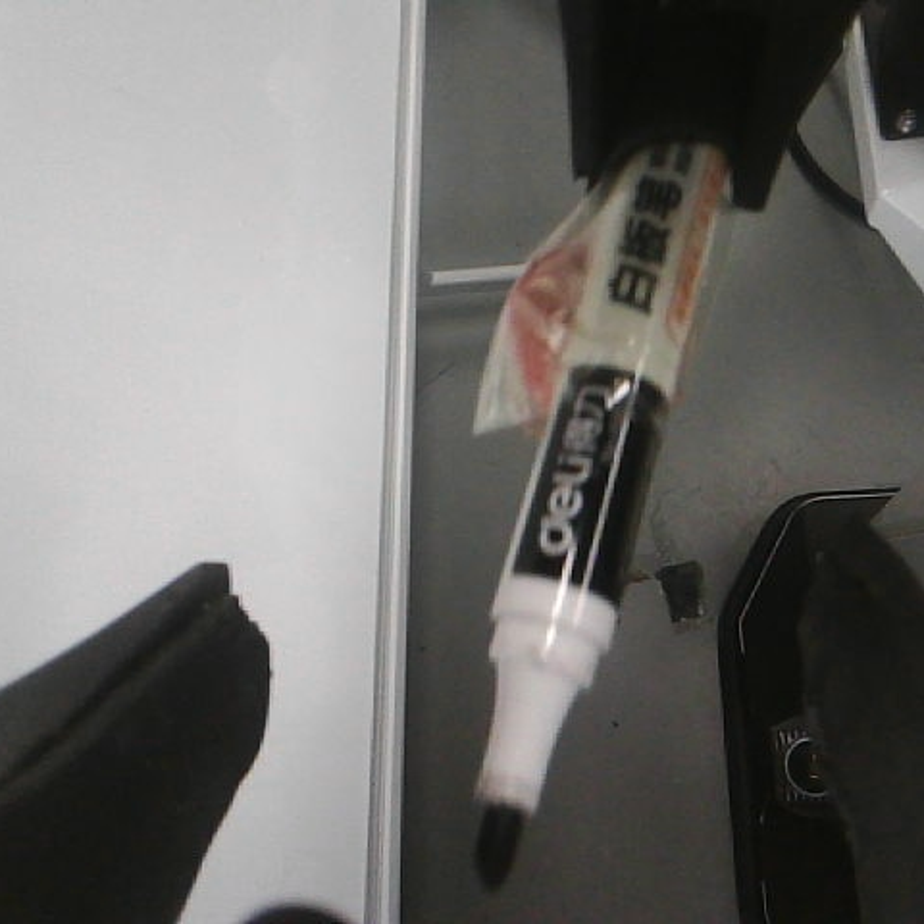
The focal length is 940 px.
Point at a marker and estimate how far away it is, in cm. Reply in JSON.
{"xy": [563, 578], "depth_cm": 11.1}
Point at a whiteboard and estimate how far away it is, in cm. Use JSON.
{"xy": [166, 191], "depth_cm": 39.9}
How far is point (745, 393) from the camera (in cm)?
118.9
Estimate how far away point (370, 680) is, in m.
0.419
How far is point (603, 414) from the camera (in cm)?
12.0
